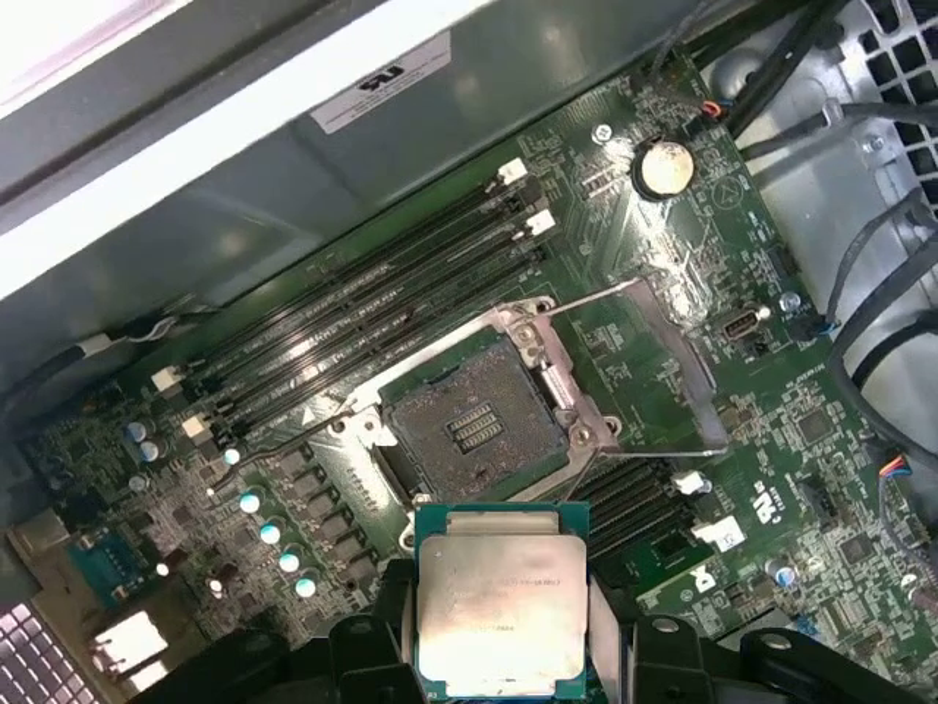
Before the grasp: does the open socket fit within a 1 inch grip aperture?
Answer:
no
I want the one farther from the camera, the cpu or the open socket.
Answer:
the open socket
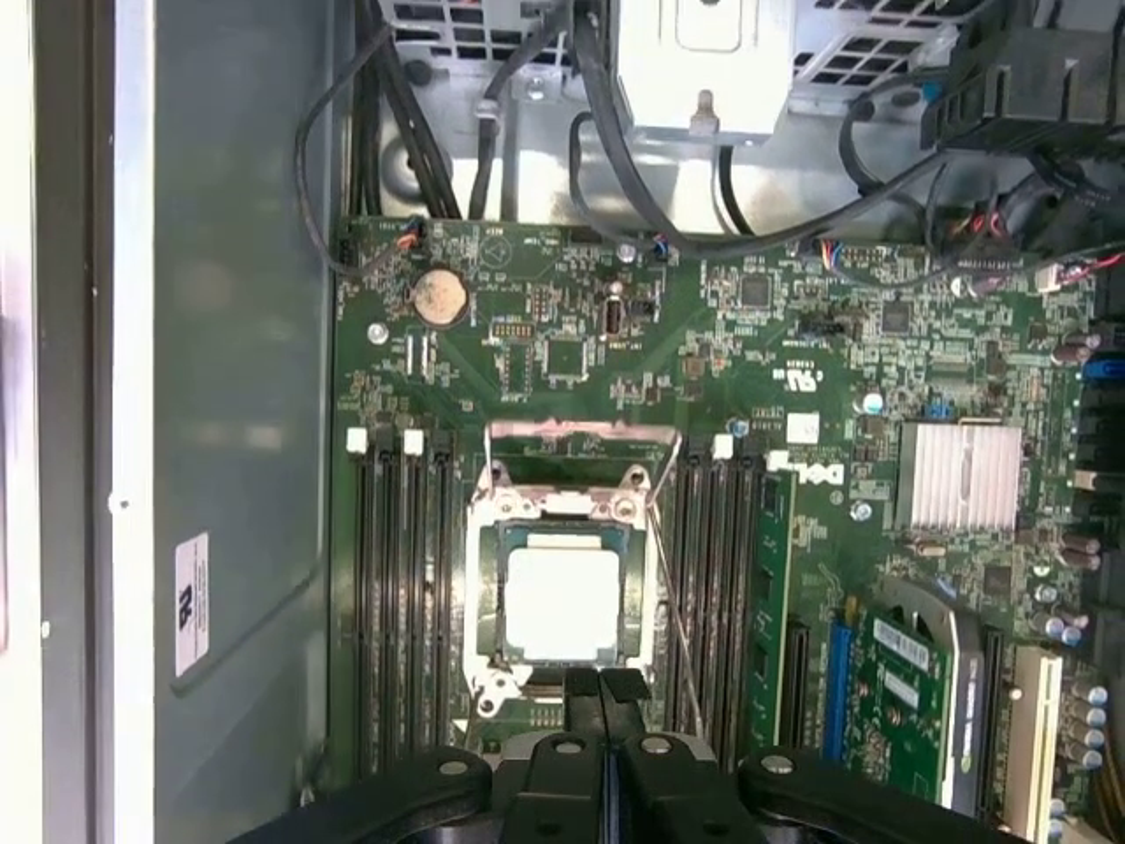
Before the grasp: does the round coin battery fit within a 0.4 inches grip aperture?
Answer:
no
